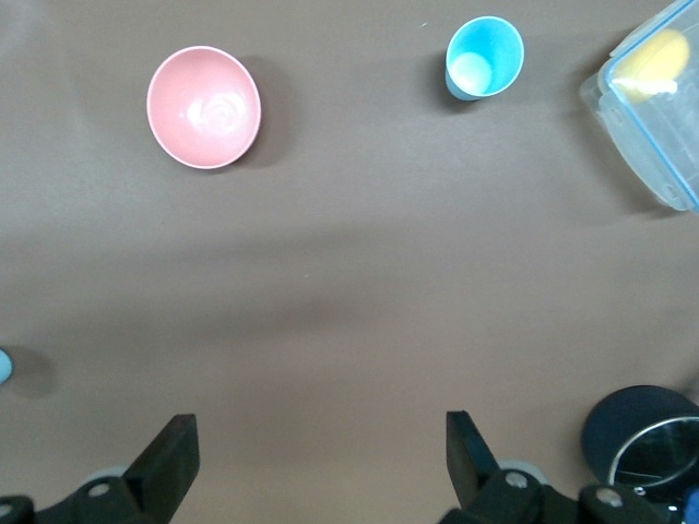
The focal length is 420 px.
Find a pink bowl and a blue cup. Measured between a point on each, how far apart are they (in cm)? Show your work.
Pink bowl: at (204, 109), depth ~ 52.5 cm
Blue cup: at (486, 49), depth ~ 48.4 cm
Gap in the image plane ~ 34.4 cm
Depth gap = 52.5 - 48.4 = 4.1 cm
Total distance = sqrt(gap in the image plane**2 + depth gap**2) = sqrt(34.4**2 + 4.1**2) = 34.6 cm
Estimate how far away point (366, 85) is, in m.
0.514
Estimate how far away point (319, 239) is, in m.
0.555
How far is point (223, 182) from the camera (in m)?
0.551
